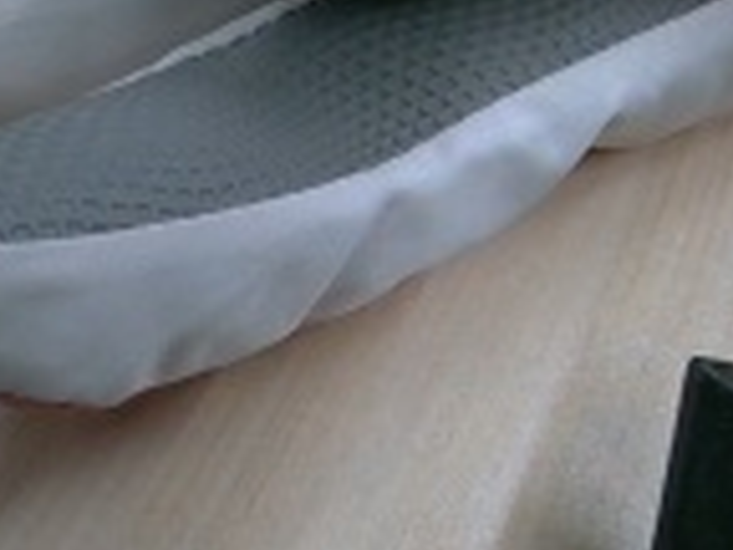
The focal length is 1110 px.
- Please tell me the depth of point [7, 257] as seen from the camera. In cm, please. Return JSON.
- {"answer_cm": 8.1}
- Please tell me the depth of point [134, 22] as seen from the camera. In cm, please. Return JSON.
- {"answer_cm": 10.5}
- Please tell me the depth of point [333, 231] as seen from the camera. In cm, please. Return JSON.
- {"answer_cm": 9.8}
